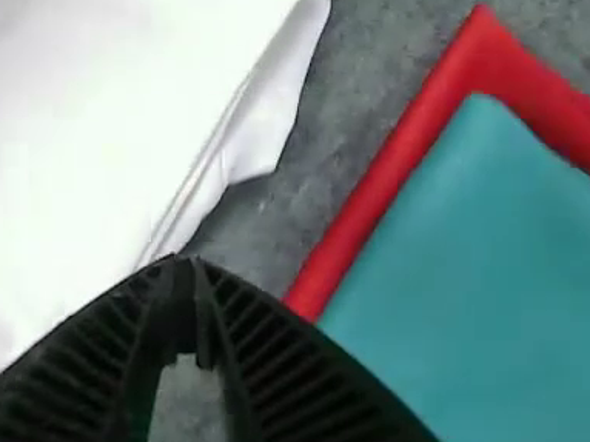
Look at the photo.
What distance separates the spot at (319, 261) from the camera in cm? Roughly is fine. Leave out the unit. 22
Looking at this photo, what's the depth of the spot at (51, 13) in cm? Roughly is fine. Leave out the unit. 19
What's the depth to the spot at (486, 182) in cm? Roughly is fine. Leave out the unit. 21
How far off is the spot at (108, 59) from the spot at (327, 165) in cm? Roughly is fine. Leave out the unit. 7
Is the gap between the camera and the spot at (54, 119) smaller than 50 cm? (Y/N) Y.
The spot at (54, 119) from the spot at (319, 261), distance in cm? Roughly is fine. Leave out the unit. 9
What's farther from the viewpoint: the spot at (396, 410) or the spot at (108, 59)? spot at (108, 59)
